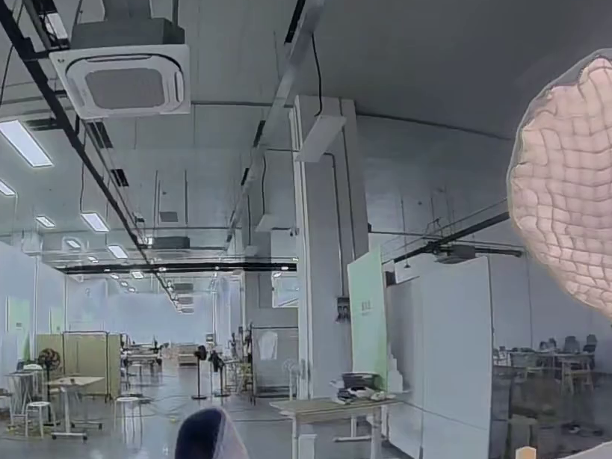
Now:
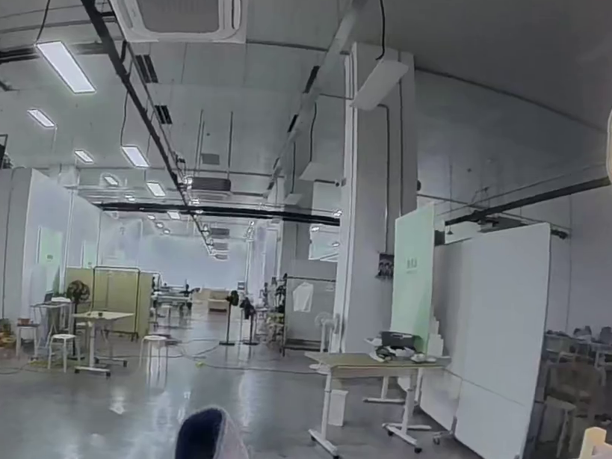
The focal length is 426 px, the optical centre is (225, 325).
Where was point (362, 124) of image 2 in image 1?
[309, 176]
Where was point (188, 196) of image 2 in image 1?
[150, 256]
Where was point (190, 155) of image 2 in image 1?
[148, 215]
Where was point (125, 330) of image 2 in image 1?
[97, 392]
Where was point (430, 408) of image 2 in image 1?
[397, 441]
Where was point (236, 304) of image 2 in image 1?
[204, 358]
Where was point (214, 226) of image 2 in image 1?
[177, 281]
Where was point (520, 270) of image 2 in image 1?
[465, 304]
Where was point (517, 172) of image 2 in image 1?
[464, 201]
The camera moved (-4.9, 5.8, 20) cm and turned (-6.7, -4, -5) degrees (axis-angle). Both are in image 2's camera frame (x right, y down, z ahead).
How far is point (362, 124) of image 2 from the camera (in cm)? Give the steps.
Match in image 1: (309, 176)
Lens distortion: too large to triangulate
Depth by eye ~ 569.4 cm
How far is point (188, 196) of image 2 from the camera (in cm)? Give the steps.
Match in image 1: (150, 256)
Lens distortion: small
Corrected for the turn = (150, 256) rotated by (6.7, 4, 5) degrees = (187, 199)
Parallax in y = 199 - 196 = 3 px, too small to triangulate
Depth by eye ~ 712.9 cm
